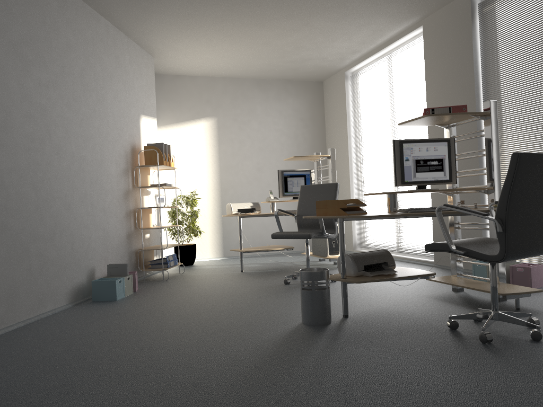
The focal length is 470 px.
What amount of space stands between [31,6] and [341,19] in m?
3.32

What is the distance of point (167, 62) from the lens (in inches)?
271

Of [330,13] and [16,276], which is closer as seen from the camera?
[16,276]

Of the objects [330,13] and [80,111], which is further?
[330,13]

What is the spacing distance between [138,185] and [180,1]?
216 cm

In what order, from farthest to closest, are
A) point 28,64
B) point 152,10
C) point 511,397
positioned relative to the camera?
point 152,10, point 28,64, point 511,397

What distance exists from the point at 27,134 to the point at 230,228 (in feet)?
14.0

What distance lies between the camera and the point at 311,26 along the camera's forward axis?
5.74 meters

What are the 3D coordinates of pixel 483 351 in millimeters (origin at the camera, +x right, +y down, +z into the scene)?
(1123, 785, 2492)

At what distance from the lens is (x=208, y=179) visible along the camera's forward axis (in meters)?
7.65

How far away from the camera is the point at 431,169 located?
12.4ft

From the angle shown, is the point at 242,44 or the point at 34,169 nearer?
the point at 34,169

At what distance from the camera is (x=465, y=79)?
5.07 m

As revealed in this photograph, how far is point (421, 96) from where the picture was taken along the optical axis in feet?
19.9

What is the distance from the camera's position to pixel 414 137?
6.09m

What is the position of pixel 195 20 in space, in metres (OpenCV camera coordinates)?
(-0.87, -2.10, 5.40)

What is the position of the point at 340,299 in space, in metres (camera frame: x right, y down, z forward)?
(0.59, 0.82, 4.00)

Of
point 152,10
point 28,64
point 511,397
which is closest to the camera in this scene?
point 511,397

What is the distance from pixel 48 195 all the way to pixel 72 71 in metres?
1.29

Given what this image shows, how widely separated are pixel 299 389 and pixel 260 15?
4397 mm

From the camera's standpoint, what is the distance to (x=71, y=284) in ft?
14.2

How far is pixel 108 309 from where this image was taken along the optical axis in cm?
407

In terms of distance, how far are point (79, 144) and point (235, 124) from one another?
3553 mm
